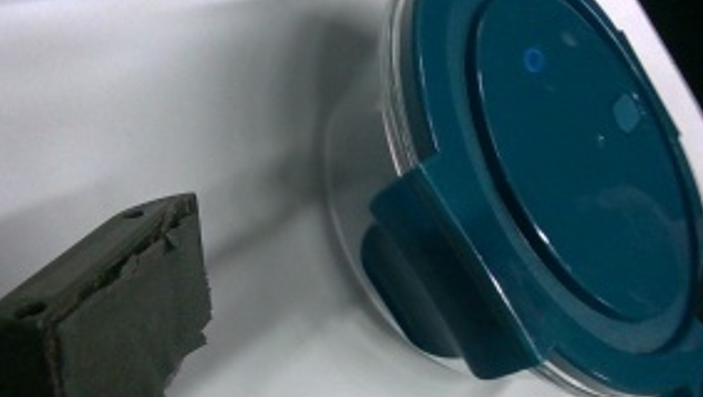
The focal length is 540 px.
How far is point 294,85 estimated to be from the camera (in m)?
0.19

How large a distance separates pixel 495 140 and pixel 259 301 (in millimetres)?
78

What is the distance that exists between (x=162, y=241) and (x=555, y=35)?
0.14 meters

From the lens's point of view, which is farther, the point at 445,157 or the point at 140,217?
the point at 445,157

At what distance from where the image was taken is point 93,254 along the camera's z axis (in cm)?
7.3

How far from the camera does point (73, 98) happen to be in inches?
5.63

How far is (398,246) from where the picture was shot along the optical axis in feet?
0.35

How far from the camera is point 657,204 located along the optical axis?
0.17 meters

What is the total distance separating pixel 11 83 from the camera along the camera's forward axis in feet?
0.45

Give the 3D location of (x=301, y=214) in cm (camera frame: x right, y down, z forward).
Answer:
(-1.5, 0.5, 17.1)

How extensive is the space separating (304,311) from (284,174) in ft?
0.14

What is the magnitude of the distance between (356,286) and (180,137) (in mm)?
69

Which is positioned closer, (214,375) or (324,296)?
(214,375)

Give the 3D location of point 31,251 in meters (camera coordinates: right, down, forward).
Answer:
(-0.071, 0.012, 0.126)

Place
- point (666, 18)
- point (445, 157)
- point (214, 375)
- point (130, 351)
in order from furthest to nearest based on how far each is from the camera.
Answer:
point (666, 18) > point (214, 375) > point (445, 157) > point (130, 351)

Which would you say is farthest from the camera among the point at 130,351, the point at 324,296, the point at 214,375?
the point at 324,296

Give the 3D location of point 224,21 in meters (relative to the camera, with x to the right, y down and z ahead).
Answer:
(-0.040, -0.057, 0.179)

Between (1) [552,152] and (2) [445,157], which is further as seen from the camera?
(1) [552,152]

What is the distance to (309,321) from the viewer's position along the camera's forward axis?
16.0cm

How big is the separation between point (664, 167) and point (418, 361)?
110 millimetres

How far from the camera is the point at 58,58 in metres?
0.14

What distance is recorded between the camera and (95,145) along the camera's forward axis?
0.14 metres
